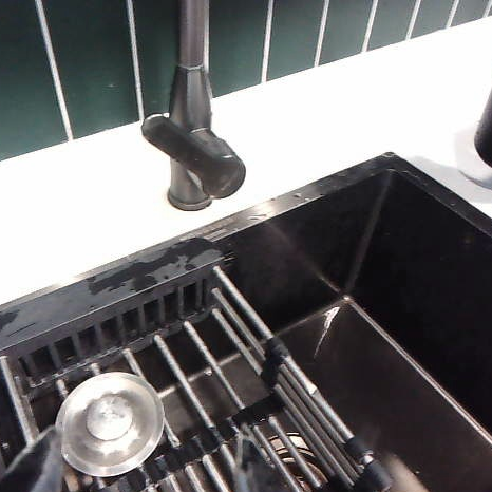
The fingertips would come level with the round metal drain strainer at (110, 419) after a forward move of 20.3 centimeters.
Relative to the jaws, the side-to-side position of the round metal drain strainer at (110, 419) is 6.0 centimeters left.
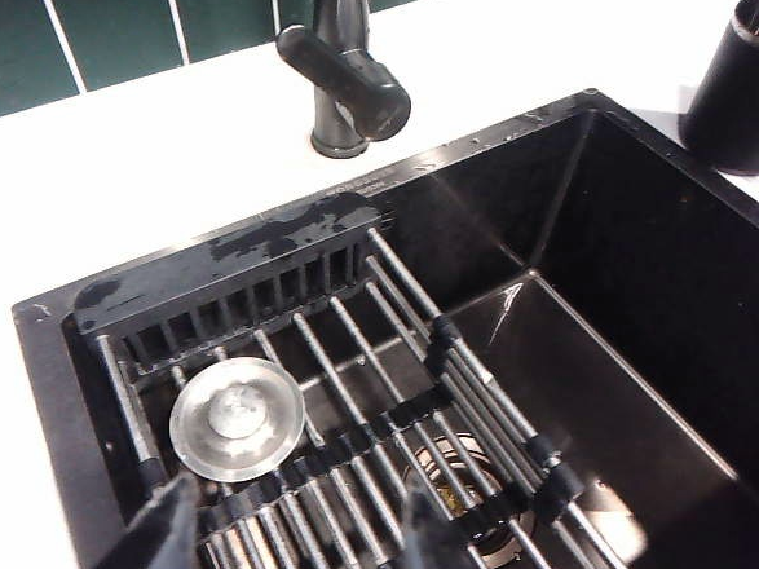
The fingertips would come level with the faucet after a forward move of 30.5 centimeters.
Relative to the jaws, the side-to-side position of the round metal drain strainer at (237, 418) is 6.9 centimeters left.
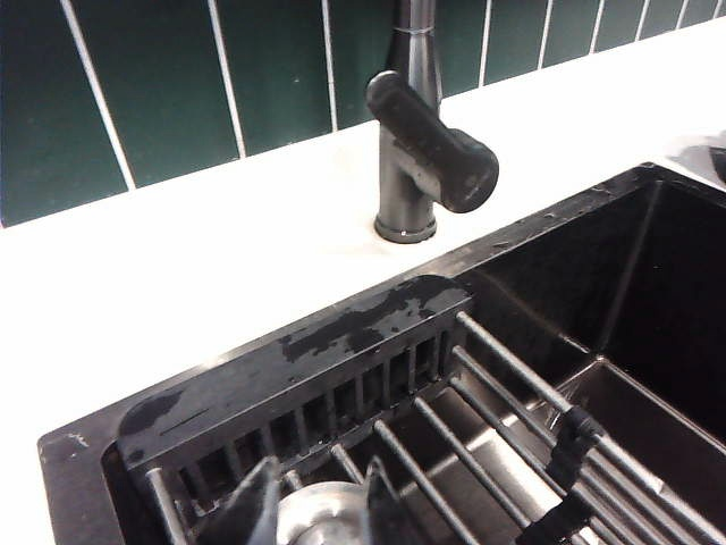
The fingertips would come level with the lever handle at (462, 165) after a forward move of 21.6 centimeters.
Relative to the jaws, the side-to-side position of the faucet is 4.0 centimeters right.
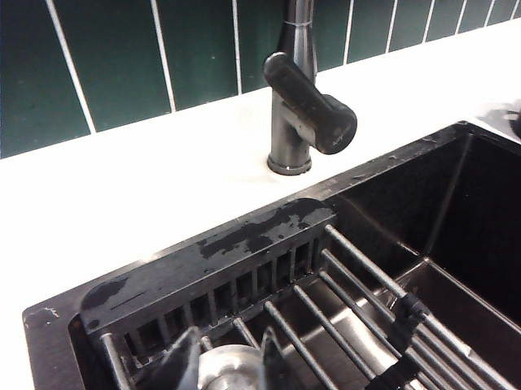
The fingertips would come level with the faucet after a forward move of 20.8 centimeters.
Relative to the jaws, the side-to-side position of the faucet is 3.8 centimeters right.
